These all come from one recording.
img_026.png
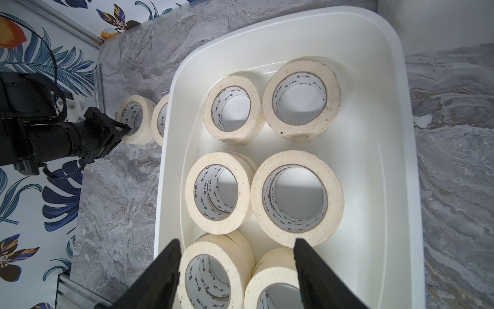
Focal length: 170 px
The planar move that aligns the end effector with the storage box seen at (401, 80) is 167 mm to the right and 69 mm up.
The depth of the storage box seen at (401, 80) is 179 mm.
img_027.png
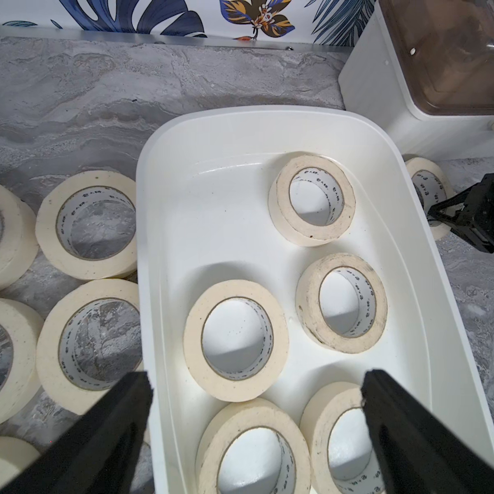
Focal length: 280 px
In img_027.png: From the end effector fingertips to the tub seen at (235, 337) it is 249 mm.
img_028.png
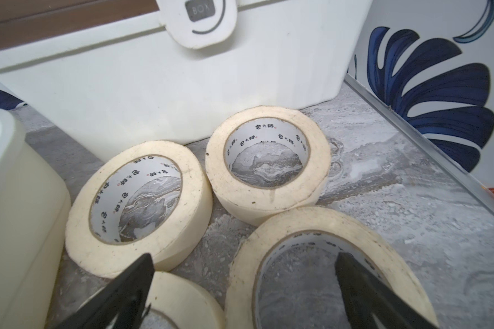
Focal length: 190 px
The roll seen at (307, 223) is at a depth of 131 mm.
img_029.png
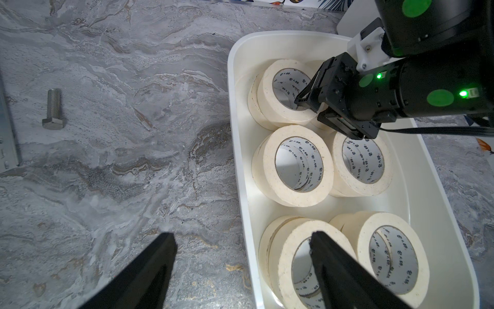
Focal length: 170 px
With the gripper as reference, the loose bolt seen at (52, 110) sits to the left.
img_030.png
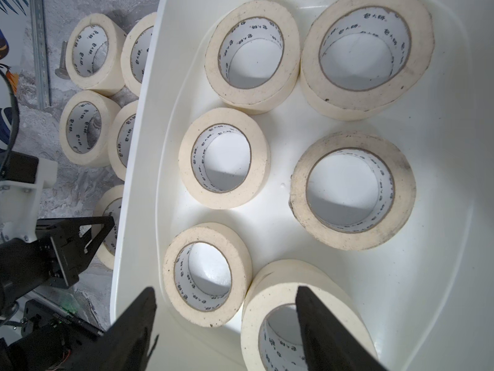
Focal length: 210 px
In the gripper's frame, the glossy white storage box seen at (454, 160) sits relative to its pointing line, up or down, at 15 mm up.
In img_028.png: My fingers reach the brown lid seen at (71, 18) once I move 115 mm to the left, 110 mm up and 83 mm forward.
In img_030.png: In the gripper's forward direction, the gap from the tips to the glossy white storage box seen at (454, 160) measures 128 mm.
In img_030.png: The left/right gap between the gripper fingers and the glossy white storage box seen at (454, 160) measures 219 mm to the right.
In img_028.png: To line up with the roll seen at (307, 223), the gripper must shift right.
